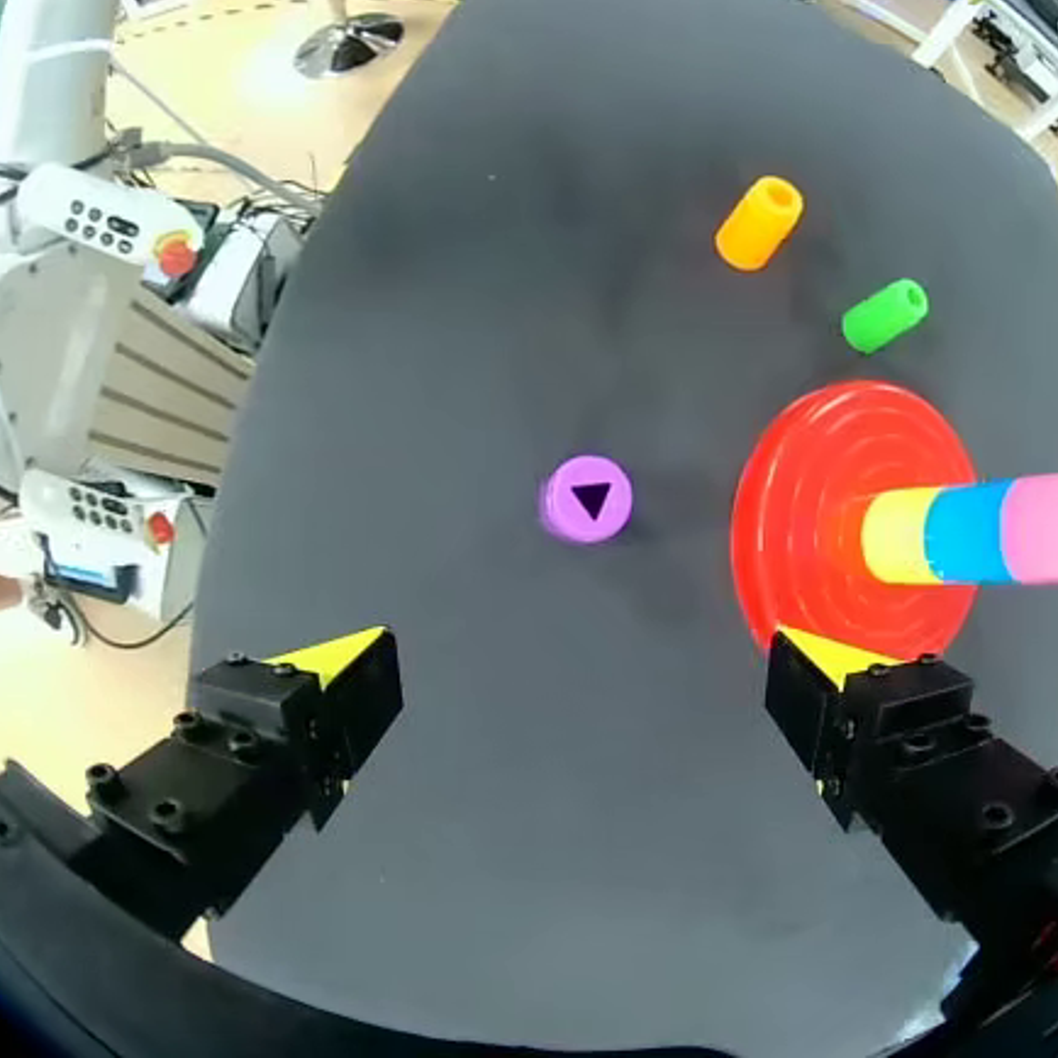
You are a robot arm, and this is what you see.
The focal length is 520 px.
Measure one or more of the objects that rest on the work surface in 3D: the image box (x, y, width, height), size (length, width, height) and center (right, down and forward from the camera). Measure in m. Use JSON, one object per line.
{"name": "orange cylinder", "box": [714, 176, 90, 95], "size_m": [0.032, 0.029, 0.053], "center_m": [0.114, -0.156, 0.215]}
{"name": "green cylinder", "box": [841, 278, 88, 75], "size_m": [0.032, 0.026, 0.053], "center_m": [0.190, -0.110, 0.216]}

